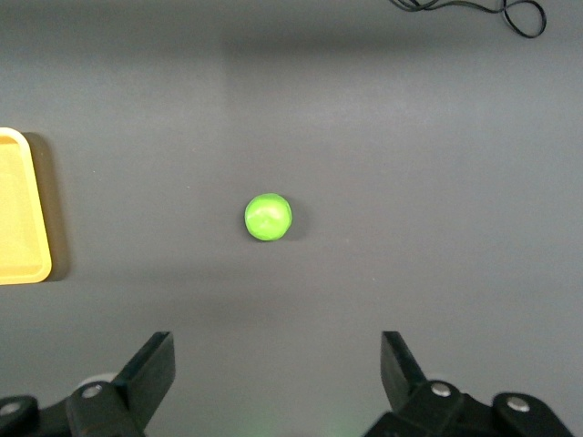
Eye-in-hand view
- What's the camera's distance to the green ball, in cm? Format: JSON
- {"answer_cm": 54.6}
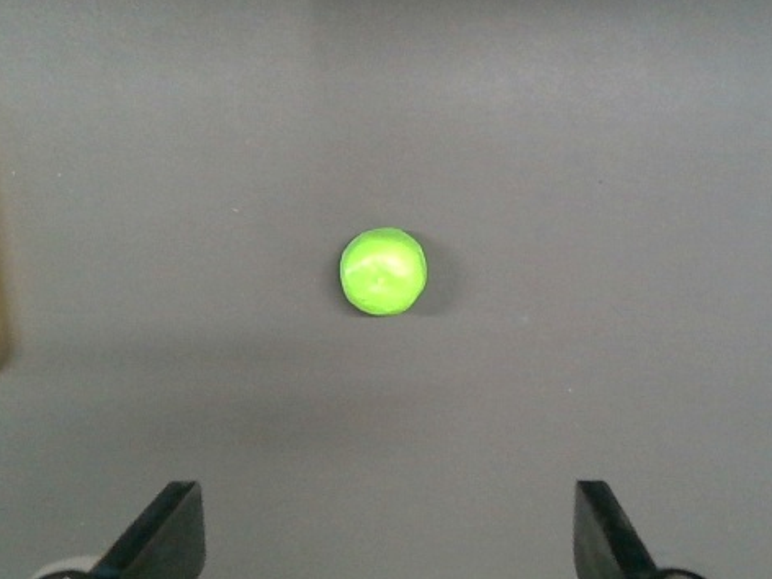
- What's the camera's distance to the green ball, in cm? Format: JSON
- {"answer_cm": 53.0}
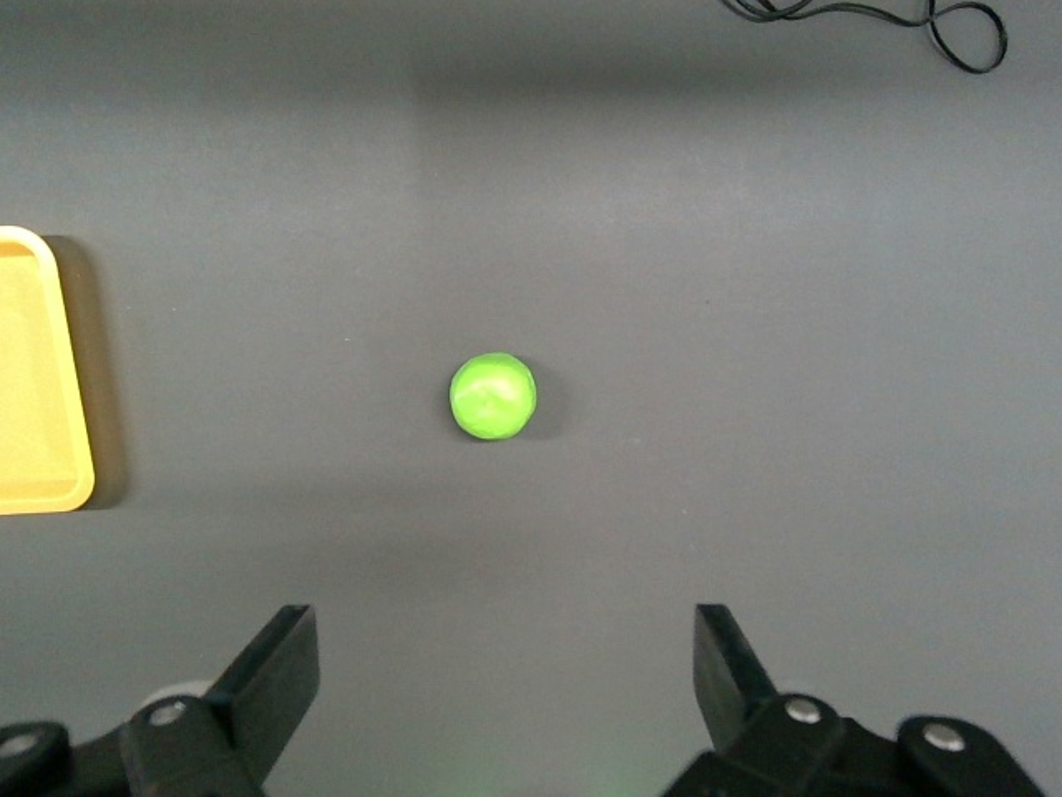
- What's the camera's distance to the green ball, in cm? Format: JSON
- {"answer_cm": 54.3}
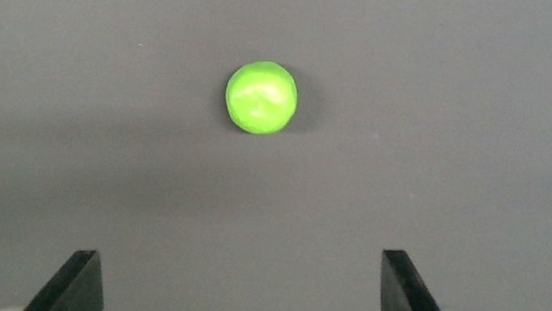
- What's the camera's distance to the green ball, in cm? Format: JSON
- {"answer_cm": 49.2}
